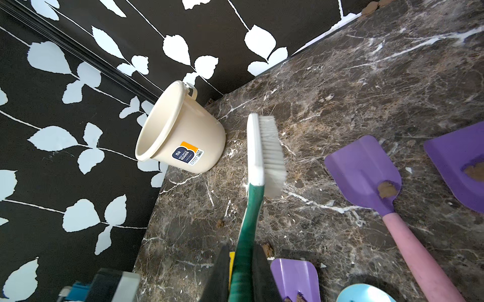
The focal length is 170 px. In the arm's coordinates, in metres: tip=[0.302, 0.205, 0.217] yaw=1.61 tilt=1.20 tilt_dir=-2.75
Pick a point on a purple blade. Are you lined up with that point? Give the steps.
Purple blade: at (360, 166)
Spot straight below the gripper: (240, 251)
Gap right in the image: about 0.061 m
Gap up in the image: about 0.117 m
Image right, in the arm's axes = (cos(yaw), sin(yaw)) = (cos(1.61), sin(1.61)) = (-0.039, 0.999)
Image up, in the arm's axes = (-sin(yaw), cos(yaw)) = (-0.999, -0.039)
Move = gap right * image right + gap up * image up = 0.061 * (-0.039, 0.999) + 0.117 * (-0.999, -0.039) = (-0.119, 0.056) m
Goal = tip + move = (0.302, 0.205) + (-0.119, 0.056) = (0.183, 0.261) m
Distance to move = sqrt((-0.119)^2 + 0.056^2) = 0.132 m
Lined up (within 0.02 m)? 0.132 >= 0.02, so no
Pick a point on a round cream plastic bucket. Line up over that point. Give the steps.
Round cream plastic bucket: at (182, 135)
Spot straight below the gripper: (240, 251)
Gap right in the image: about -0.231 m
Gap up in the image: about 0.243 m
Image right, in the arm's axes = (cos(yaw), sin(yaw)) = (cos(1.61), sin(1.61)) = (-0.039, 0.999)
Image up, in the arm's axes = (-sin(yaw), cos(yaw)) = (-0.999, -0.039)
Move = gap right * image right + gap up * image up = -0.231 * (-0.039, 0.999) + 0.243 * (-0.999, -0.039) = (-0.234, -0.240) m
Goal = tip + move = (0.302, 0.205) + (-0.234, -0.240) = (0.068, -0.035) m
Distance to move = sqrt((-0.234)^2 + (-0.240)^2) = 0.335 m
Lined up before moving (within 0.02 m)? 0.335 >= 0.02, so no
